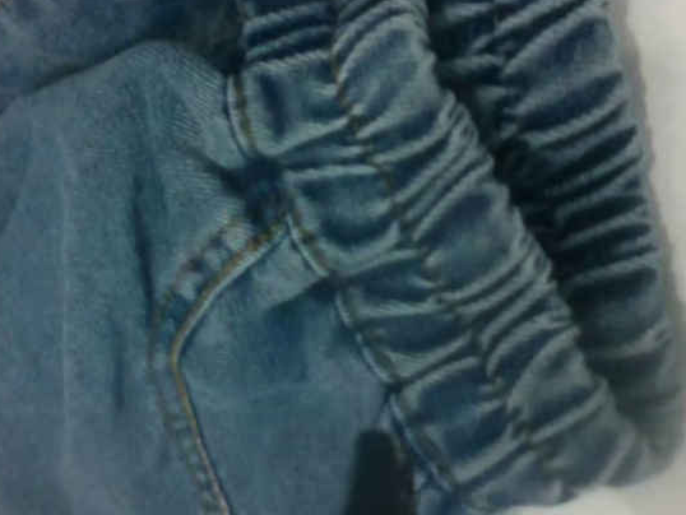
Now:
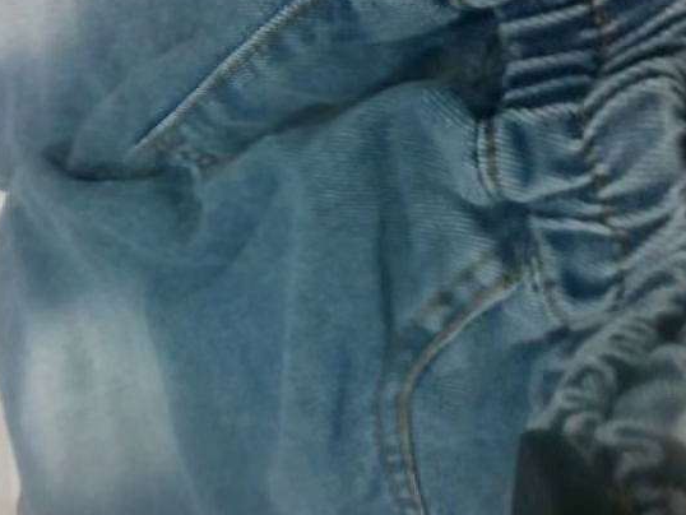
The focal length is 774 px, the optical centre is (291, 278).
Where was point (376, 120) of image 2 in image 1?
[125, 74]
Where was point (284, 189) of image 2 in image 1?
[40, 154]
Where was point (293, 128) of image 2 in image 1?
[44, 89]
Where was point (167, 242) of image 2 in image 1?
out of view
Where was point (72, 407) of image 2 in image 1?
out of view
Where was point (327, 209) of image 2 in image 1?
[84, 171]
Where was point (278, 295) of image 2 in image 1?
[46, 270]
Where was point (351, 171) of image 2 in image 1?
[104, 129]
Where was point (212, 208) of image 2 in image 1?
out of view
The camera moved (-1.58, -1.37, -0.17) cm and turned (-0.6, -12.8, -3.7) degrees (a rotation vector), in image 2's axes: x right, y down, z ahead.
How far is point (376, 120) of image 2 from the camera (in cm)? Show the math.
Match in image 1: (125, 74)
Lens distortion: small
With the camera's turn undone = (125, 74) rotated by (0.6, 12.8, 3.7) degrees = (313, 65)
Parallax in x = 313 - 376 = -63 px
Pixels from centre = 313 - 291 = 22 px
Depth = (focal length · move right - pixels from centre · move ahead) / parallax = (774 · (-1.58) - 22 · (-0.17)) / (-63) = (-1222.92 - (-3.74)) / (-63) = -1219.18 / (-63) = 19.4 cm
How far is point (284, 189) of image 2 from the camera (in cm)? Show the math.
Match in image 1: (40, 154)
Lens distortion: small
With the camera's turn undone = (40, 154) rotated by (0.6, 12.8, 3.7) degrees = (229, 141)
Parallax in x = 229 - 284 = -55 px
Pixels from centre = 229 - 291 = -62 px
Depth = (focal length · move right - pixels from centre · move ahead) / parallax = (774 · (-1.58) - (-62) · (-0.17)) / (-55) = (-1222.92 - 10.54) / (-55) = -1233.46 / (-55) = 22.4 cm
